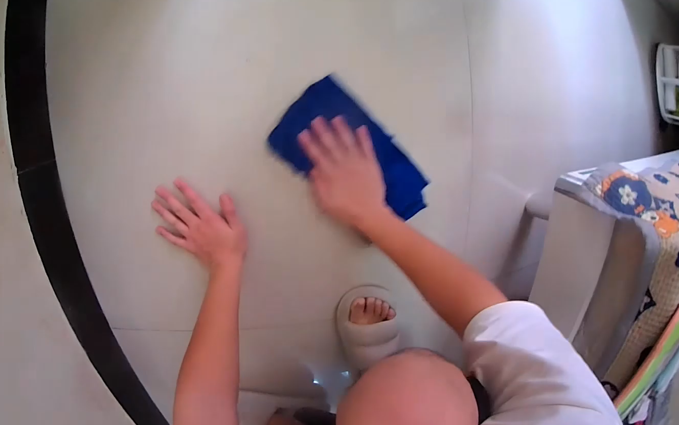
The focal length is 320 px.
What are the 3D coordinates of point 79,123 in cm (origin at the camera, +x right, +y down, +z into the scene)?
(-46.1, -14.5, 40.4)

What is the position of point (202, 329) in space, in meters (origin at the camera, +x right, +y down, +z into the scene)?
(-0.187, 0.172, 0.397)

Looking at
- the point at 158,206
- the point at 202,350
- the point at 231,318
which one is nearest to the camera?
the point at 202,350

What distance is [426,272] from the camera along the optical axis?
431 millimetres

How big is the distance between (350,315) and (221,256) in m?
0.28

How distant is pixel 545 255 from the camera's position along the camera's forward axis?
0.47 metres

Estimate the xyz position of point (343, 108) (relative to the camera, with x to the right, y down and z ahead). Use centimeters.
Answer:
(0.8, -16.3, 48.1)

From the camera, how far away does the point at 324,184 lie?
0.51m

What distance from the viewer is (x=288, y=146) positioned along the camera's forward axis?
1.595 ft

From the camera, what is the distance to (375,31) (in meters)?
0.46

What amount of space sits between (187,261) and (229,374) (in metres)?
0.24

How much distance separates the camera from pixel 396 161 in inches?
21.00

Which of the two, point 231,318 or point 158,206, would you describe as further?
point 158,206

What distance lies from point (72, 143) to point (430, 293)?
0.65m

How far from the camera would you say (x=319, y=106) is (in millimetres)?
475

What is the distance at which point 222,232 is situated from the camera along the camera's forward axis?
48.3 centimetres

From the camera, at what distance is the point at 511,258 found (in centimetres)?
70.4

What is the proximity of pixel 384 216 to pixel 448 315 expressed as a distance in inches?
7.07

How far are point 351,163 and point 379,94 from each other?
12.6cm

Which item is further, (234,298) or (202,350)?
(234,298)

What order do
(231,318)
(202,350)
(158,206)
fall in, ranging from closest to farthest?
(202,350) < (231,318) < (158,206)

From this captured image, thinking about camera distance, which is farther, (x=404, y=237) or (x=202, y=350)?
(x=404, y=237)

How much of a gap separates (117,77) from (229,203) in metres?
0.30
